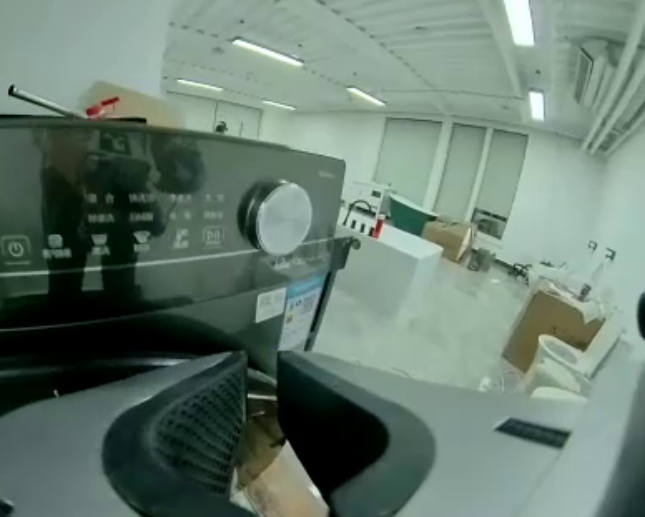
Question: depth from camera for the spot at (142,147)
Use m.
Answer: Looks like 0.125 meters.

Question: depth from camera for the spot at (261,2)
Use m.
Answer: Looks like 2.161 meters.

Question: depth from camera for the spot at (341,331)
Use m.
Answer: Looks like 2.064 meters.

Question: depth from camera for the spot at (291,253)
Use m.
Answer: Looks like 0.274 meters.

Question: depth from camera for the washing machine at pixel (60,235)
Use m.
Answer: Looks like 0.104 meters.

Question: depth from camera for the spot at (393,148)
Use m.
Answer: Looks like 6.674 meters.

